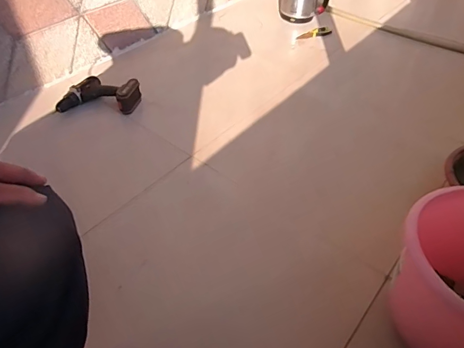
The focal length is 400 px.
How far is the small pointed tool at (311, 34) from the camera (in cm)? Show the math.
Edge pixels: (296, 37), (332, 31)
Real size parallel to the image plane: about 15.5 cm
Size in pixels = sqrt((332 - 296)^2 + (37 - 31)^2) = 36 px
Depth = focal length * real size / size in pixels = 400 * 15.5 / 36 = 172.2 cm
